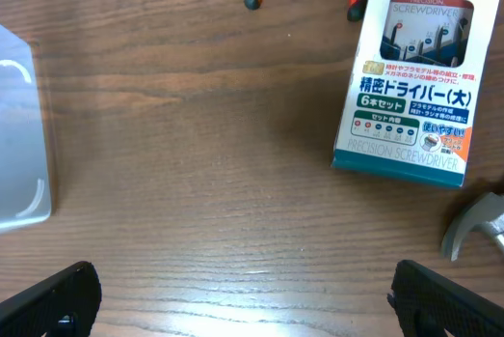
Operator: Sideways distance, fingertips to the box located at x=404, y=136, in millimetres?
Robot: My estimate is 100 mm to the right.
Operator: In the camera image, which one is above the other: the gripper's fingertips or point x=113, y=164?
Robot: In the camera image, point x=113, y=164 is above the gripper's fingertips.
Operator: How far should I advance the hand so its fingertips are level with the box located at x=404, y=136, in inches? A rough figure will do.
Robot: Roughly 4 in.
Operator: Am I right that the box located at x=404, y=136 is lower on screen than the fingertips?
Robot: No.
